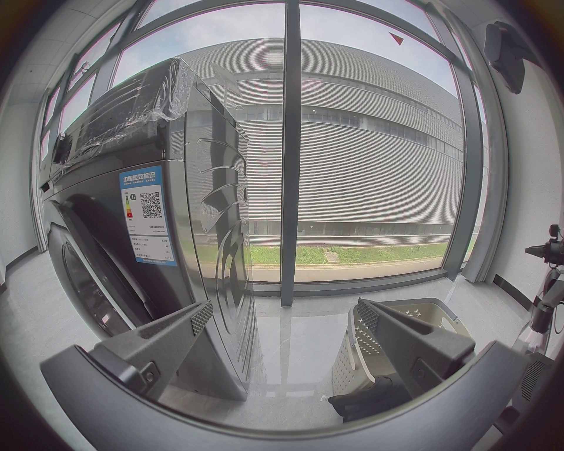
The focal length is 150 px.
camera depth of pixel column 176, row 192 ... 0.14 meters
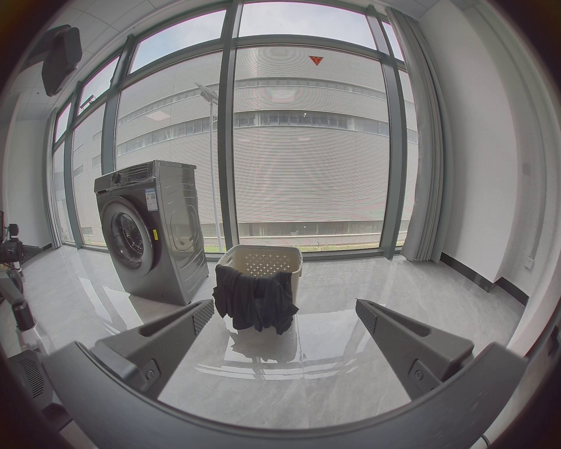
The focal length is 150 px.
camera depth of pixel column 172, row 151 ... 1.12 meters
